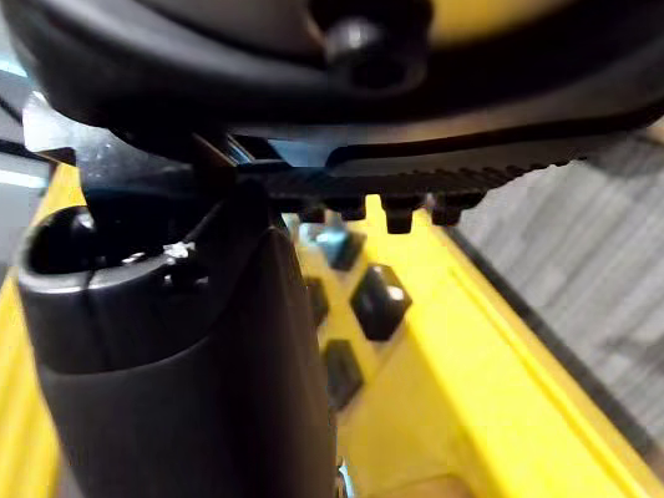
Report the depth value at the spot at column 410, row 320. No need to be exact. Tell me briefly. The spot at column 410, row 320 sits about 67 cm away.
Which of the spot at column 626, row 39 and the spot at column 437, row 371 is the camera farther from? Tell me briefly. Looks like the spot at column 437, row 371.
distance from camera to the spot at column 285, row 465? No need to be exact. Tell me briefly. Roughly 7 cm.
